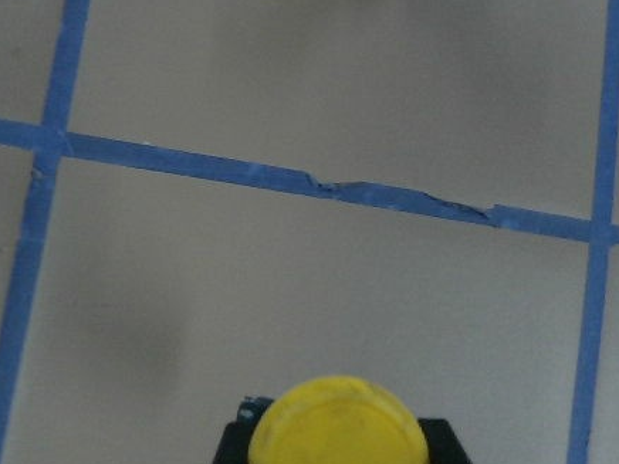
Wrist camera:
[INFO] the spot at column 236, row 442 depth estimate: 5.7 inches.
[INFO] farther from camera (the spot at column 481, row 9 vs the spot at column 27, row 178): The spot at column 481, row 9.
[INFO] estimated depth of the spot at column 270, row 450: 5.4 inches.
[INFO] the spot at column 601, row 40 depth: 12.0 inches.
